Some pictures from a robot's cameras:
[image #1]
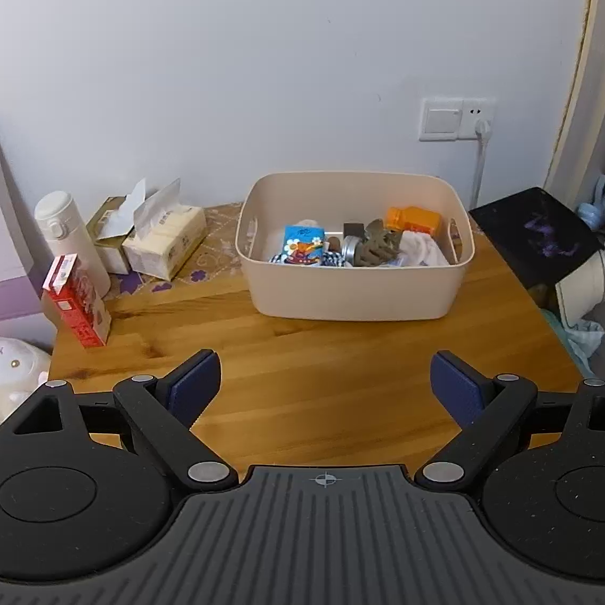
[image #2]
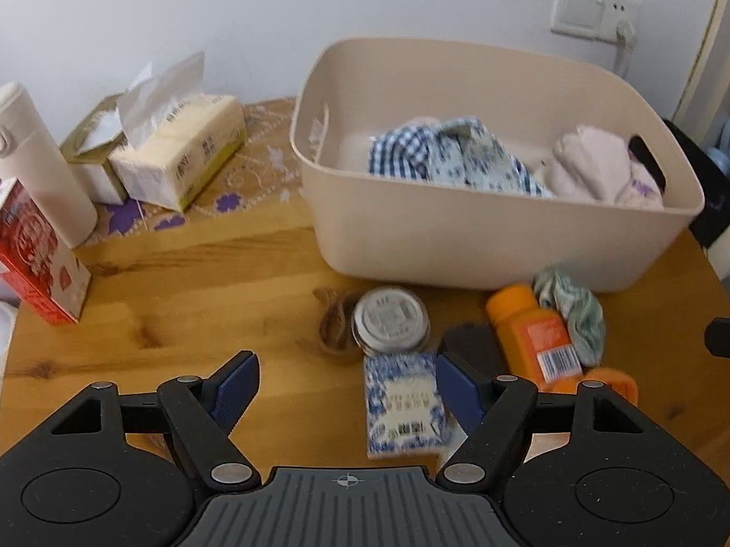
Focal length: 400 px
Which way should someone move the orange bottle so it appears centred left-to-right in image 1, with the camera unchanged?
left
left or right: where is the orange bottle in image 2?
right
